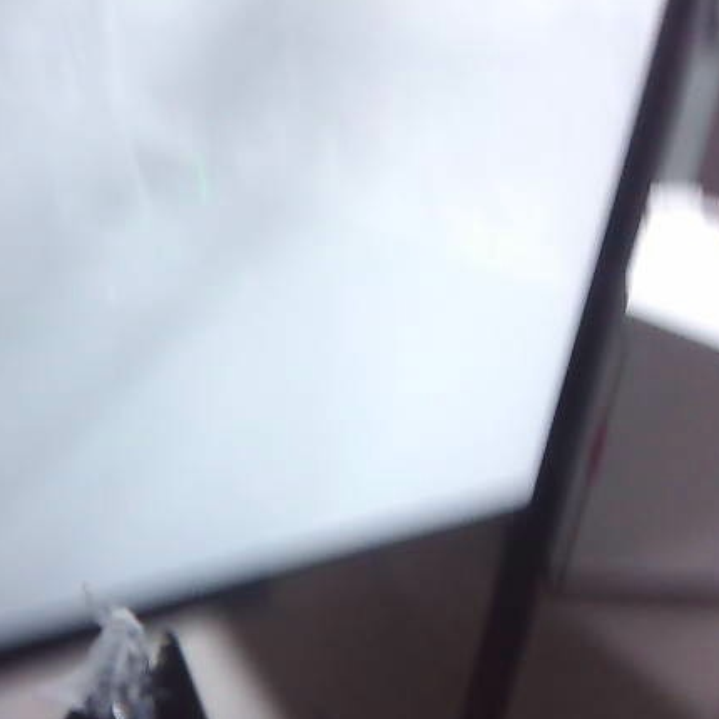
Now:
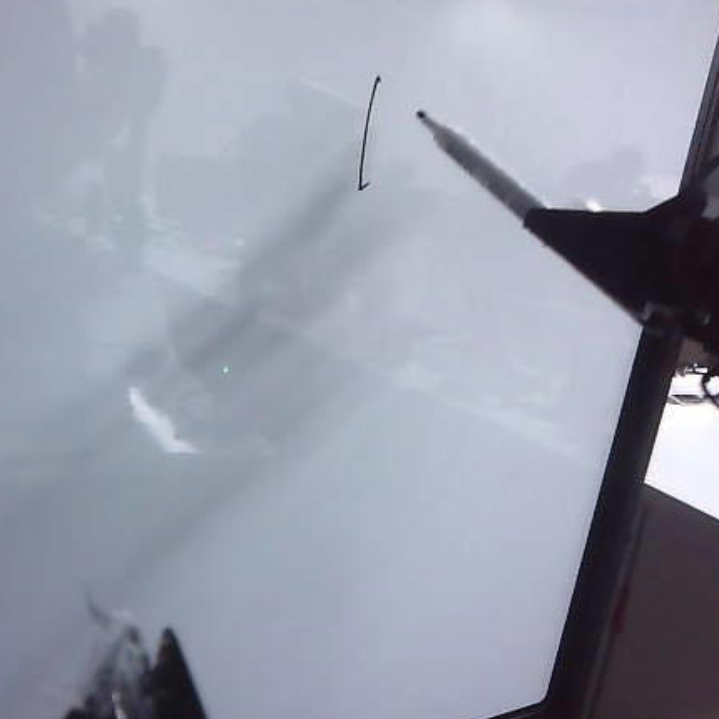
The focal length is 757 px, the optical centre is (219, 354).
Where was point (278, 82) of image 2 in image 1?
out of view
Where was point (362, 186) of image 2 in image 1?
out of view
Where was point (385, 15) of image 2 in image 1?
out of view
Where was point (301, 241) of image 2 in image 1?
out of view
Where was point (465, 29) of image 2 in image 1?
out of view
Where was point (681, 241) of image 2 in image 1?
out of view
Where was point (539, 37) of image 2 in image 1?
out of view
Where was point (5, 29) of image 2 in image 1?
out of view
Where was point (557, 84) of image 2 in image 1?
out of view
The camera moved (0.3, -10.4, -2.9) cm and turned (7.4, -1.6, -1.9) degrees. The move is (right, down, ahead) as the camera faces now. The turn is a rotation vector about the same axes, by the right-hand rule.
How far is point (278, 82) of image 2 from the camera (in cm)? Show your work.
Match in image 1: out of view, so can't triangulate
Estimated depth ≈ 40.8 cm
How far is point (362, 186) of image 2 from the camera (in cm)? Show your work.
Match in image 1: out of view, so can't triangulate
Estimated depth ≈ 45.8 cm
